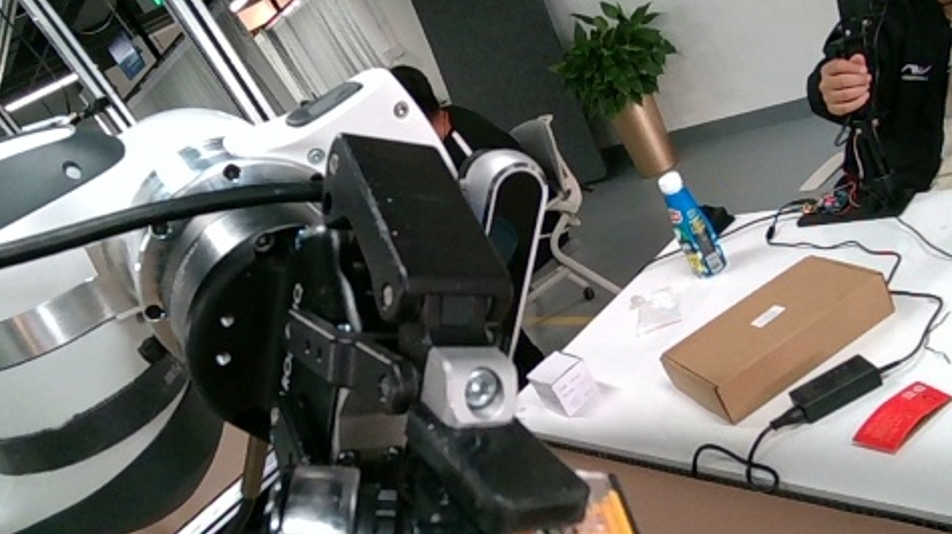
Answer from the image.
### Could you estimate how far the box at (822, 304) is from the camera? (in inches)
42.0

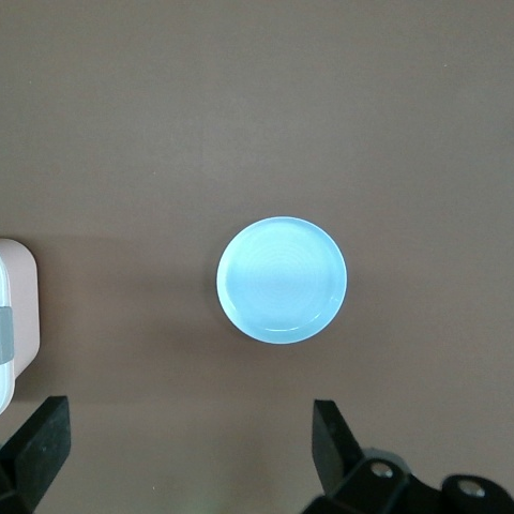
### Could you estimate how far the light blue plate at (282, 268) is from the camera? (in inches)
23.9

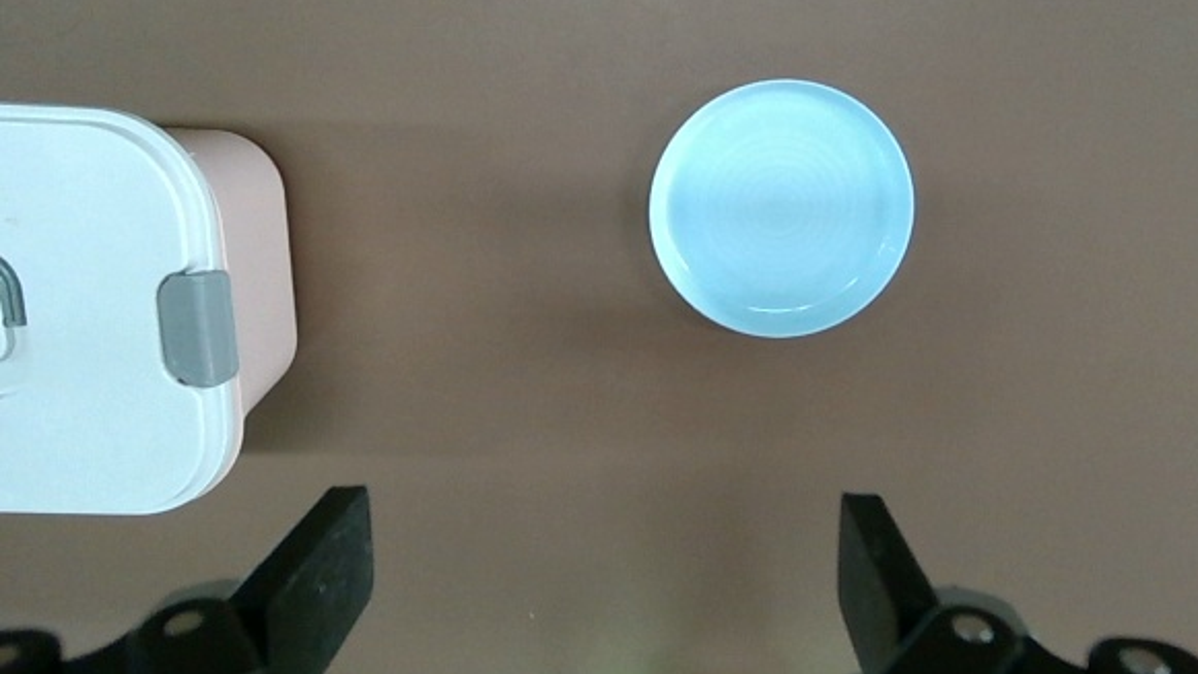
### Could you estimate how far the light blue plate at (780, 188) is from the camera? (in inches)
22.5

